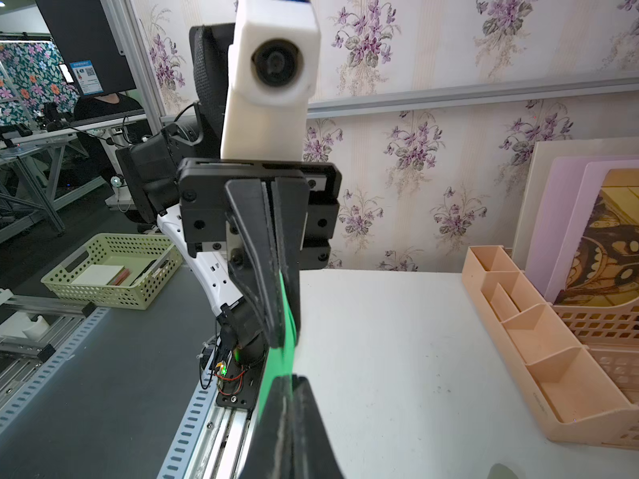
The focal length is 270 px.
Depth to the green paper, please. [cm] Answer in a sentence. From where the picture was taken, the green paper is about 11.0 cm away.
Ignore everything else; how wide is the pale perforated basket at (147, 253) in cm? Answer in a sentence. The estimated width of the pale perforated basket at (147, 253) is 31.5 cm.
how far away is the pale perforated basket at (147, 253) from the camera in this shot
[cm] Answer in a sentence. Relative to the camera, the pale perforated basket at (147, 253) sits at a depth of 83.5 cm.
